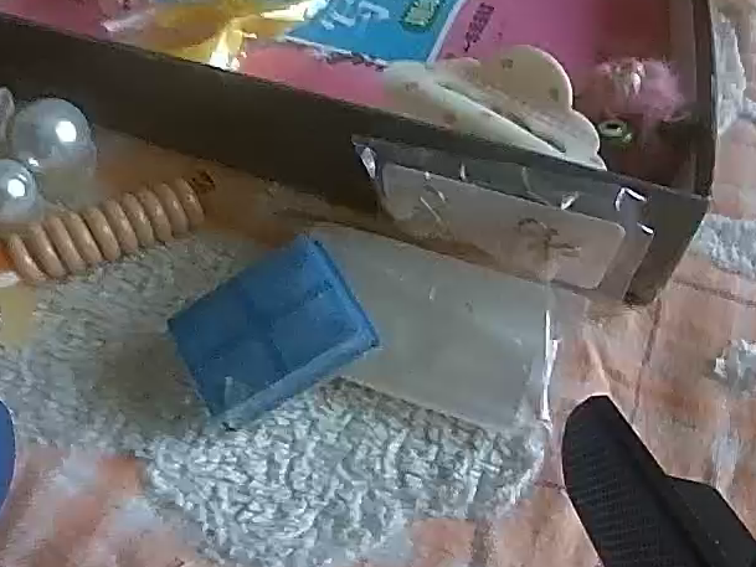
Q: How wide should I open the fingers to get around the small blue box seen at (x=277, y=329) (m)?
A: 0.04
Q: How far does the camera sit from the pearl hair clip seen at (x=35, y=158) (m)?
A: 0.21
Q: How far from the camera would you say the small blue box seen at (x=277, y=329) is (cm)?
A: 17
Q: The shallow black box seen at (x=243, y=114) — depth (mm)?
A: 220
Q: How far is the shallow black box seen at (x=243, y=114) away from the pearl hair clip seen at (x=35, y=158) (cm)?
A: 6
